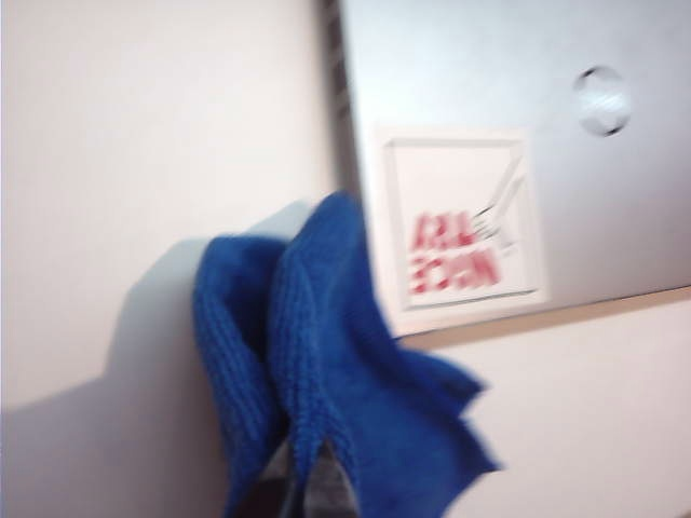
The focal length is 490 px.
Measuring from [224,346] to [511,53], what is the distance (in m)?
0.219

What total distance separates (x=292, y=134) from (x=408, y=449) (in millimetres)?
149

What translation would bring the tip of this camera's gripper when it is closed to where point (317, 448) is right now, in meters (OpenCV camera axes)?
(0.002, -0.003, -0.003)

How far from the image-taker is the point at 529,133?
10.30 inches

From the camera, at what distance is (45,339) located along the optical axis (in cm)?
17.7

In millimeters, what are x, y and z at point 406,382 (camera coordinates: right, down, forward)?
(22, 53, 211)

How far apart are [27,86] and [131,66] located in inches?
1.51

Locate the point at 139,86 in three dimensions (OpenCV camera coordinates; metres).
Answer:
(-0.087, -0.071, 0.200)

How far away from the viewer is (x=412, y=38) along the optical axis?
0.235 m

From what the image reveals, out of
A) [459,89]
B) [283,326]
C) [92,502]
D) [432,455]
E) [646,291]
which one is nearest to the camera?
[283,326]

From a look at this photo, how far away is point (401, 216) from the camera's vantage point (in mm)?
222

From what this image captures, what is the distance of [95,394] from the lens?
0.182 m

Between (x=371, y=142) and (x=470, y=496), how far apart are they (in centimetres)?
17.8

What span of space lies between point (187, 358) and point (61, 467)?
0.181 feet

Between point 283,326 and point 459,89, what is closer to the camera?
point 283,326

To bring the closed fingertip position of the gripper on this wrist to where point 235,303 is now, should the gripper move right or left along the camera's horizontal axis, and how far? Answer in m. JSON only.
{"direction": "left", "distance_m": 0.029}

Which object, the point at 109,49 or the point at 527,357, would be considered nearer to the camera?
the point at 109,49

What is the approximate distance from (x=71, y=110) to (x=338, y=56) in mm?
114

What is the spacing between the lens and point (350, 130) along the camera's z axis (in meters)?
0.223

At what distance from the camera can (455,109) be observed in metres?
0.242

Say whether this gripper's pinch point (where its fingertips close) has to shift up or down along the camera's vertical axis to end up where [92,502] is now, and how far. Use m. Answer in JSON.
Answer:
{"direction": "down", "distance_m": 0.049}

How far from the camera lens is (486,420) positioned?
25.3 cm

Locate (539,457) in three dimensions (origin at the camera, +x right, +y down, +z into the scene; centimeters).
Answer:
(9.9, 10.6, 26.5)

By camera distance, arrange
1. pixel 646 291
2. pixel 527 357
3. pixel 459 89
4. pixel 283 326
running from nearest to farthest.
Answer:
1. pixel 283 326
2. pixel 459 89
3. pixel 527 357
4. pixel 646 291

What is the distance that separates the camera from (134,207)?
0.195m

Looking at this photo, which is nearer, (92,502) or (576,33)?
(92,502)

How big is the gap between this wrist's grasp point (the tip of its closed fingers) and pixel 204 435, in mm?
117
